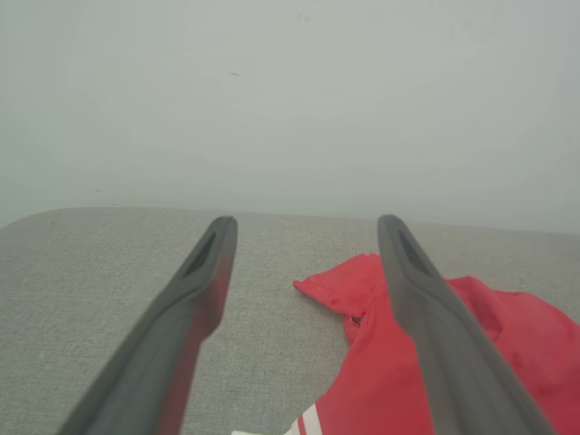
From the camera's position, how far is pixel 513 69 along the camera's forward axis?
1.828 ft

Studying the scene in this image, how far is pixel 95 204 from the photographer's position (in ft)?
2.40

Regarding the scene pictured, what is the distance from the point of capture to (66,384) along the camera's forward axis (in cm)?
26.5

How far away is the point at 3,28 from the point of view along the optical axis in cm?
58.3

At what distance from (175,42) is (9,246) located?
0.37m

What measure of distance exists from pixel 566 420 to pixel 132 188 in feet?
2.34

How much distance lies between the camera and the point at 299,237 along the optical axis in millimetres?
444

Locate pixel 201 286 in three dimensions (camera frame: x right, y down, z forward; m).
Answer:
(-0.019, 0.015, 0.081)

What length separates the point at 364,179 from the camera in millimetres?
668

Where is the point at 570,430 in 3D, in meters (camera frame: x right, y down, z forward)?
(0.175, 0.134, 0.209)

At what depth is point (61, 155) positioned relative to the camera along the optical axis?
0.69 m

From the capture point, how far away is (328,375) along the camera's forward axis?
0.884 feet

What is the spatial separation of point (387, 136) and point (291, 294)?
15.50 inches

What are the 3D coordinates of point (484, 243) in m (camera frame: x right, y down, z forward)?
(0.247, 0.034, 0.440)

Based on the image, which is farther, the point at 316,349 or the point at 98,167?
the point at 98,167

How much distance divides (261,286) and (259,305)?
2.6 cm

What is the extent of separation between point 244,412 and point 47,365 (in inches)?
6.07

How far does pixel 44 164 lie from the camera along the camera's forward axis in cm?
69.8

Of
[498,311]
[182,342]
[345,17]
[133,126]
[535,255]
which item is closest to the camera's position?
[182,342]

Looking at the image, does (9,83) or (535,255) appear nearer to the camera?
(535,255)

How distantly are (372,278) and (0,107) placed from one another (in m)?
0.72

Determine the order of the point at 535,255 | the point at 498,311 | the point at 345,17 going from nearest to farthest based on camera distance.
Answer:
1. the point at 498,311
2. the point at 535,255
3. the point at 345,17

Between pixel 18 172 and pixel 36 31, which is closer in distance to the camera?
pixel 36 31
